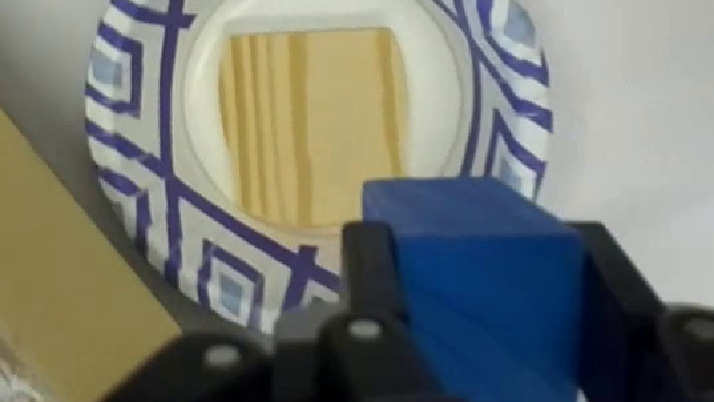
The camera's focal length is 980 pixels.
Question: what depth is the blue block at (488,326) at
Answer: Around 15.7 centimetres

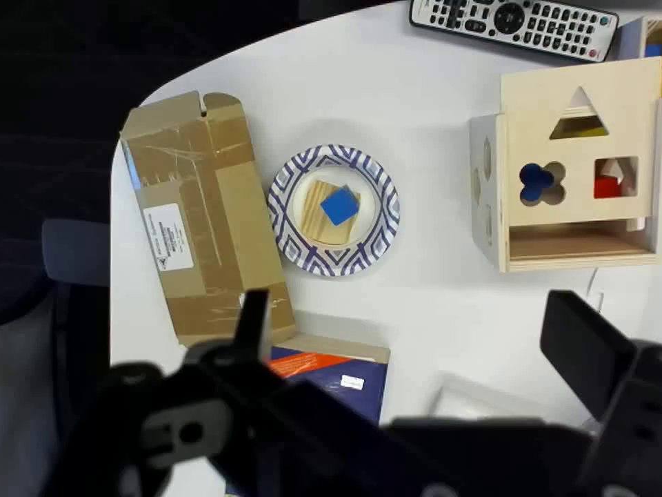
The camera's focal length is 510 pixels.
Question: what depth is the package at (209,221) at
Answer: Around 54.5 centimetres

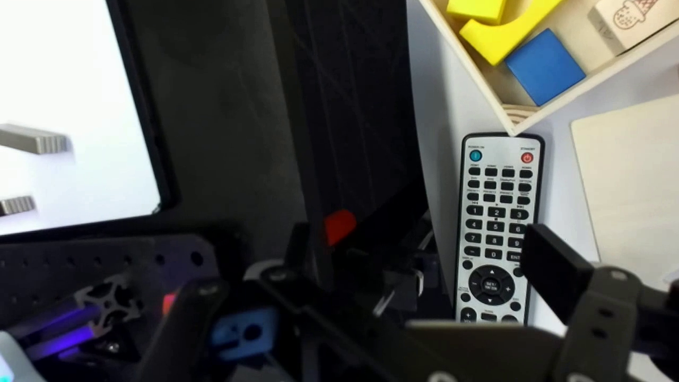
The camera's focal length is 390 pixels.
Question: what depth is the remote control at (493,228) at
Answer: Around 26.2 centimetres

